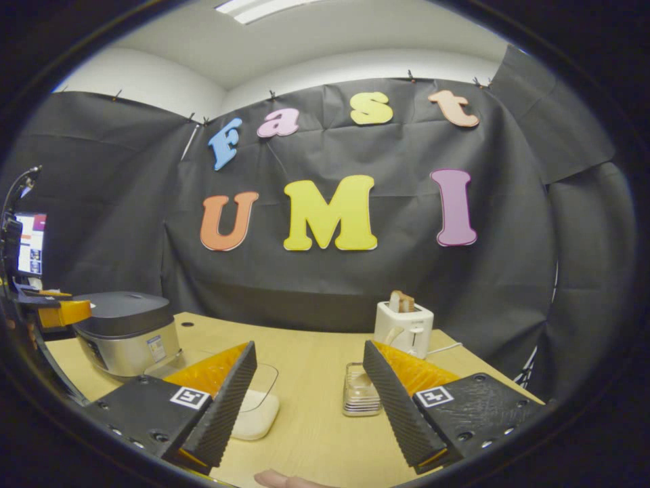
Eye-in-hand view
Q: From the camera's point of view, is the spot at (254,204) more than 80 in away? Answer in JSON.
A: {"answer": false}
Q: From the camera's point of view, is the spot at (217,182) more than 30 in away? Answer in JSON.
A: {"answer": true}
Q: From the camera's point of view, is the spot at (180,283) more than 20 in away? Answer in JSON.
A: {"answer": true}
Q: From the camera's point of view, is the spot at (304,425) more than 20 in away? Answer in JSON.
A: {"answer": false}
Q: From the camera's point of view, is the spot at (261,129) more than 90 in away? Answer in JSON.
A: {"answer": false}
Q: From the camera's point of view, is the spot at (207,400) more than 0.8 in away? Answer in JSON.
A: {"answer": true}
